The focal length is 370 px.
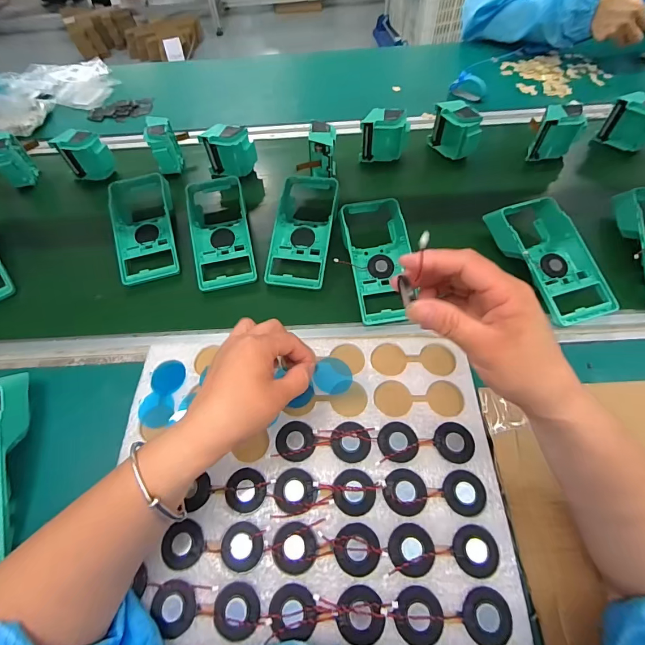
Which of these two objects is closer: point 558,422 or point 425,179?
point 558,422

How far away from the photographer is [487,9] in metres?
0.811

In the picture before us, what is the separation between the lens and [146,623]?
27.4cm

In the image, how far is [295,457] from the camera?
0.327 meters

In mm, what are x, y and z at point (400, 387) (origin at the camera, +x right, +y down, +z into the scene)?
(74, 61, 360)

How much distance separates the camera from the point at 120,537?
0.899ft

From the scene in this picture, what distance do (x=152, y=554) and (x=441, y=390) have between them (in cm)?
27.8

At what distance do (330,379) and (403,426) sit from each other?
0.078 meters

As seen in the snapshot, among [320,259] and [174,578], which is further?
[320,259]

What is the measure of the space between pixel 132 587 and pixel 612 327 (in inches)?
21.99

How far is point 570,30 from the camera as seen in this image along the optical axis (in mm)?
756

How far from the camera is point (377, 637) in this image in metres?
0.272

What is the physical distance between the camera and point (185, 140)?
0.664 metres

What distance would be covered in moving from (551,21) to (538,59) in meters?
0.067

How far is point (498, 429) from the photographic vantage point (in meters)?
0.392

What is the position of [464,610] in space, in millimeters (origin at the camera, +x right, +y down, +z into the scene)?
(101, 206, 279)

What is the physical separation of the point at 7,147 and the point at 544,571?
37.14 inches

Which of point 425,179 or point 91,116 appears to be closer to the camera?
point 425,179

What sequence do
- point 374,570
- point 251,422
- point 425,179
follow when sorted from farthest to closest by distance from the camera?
point 425,179, point 374,570, point 251,422

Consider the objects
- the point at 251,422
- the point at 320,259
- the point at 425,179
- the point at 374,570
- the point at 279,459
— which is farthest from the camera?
the point at 425,179

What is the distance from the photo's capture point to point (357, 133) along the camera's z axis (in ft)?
1.971

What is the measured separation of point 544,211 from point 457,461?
401mm

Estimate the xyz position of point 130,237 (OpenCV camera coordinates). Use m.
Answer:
(-0.291, -0.130, 0.553)
